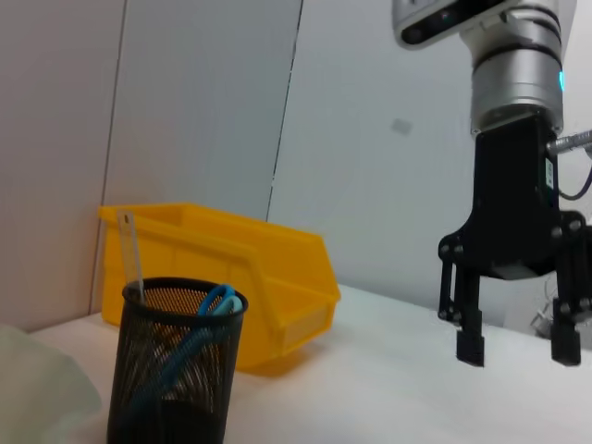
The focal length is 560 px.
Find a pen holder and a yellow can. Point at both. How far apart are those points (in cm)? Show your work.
Pen holder: at (177, 371), depth: about 34.9 cm
Yellow can: at (251, 278), depth: about 48.7 cm
Offset across the image: about 5.7 cm
Depth offset = 48.7 - 34.9 = 13.8 cm
Distance = sqrt(offset across the image^2 + depth offset^2) = sqrt(5.7^2 + 13.8^2) = 14.9 cm
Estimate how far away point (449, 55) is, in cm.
82.8
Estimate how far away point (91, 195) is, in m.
0.569
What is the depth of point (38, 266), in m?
0.531
